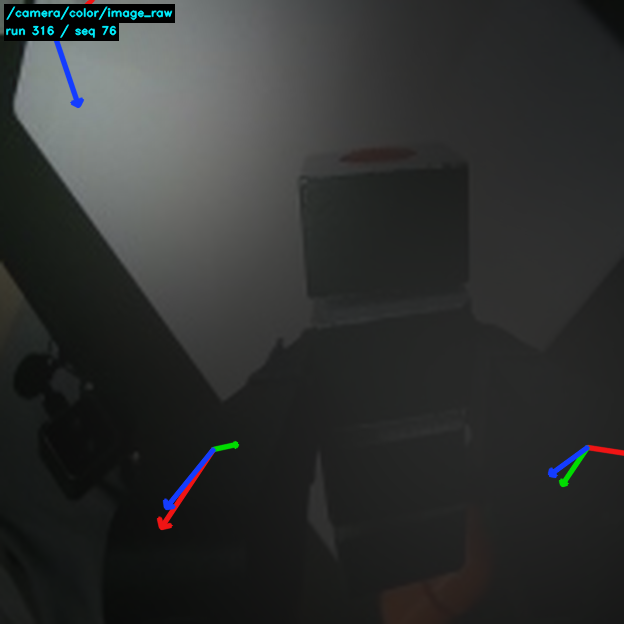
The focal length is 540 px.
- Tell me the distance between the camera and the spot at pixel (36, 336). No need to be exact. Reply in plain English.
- It's roughly 498 mm from the lens.
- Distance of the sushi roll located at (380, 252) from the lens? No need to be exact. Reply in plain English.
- Roughly 117 mm from the viewpoint.
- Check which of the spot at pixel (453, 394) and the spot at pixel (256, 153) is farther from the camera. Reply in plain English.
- The spot at pixel (256, 153), it's more distant.
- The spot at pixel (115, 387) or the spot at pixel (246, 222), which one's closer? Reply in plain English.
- The closer one is the spot at pixel (246, 222).
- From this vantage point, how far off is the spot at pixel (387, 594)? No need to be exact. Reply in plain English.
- I'd say 296 mm.
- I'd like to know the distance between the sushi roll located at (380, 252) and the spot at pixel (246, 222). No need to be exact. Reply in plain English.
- Close to 230 mm.
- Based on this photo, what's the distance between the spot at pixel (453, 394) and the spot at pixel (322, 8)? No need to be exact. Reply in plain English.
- It's about 211 mm.
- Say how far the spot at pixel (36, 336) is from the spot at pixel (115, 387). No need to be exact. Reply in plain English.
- Best guess: 108 mm.
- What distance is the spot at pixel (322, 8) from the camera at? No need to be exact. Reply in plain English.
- Its depth is about 282 mm.
